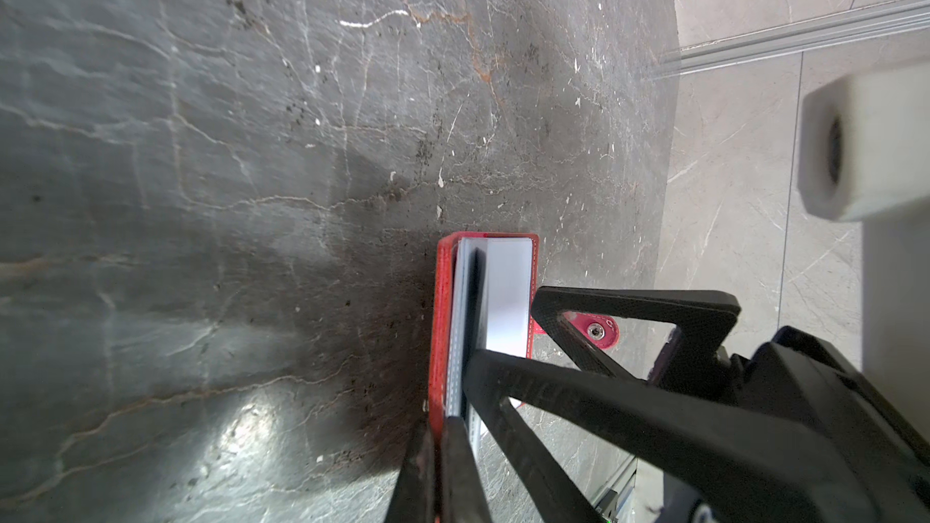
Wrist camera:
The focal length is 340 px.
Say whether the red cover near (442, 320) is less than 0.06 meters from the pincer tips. yes
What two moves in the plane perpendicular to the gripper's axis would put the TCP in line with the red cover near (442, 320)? 0.002 meters to the right, then 0.025 meters up
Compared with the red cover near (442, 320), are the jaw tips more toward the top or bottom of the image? bottom
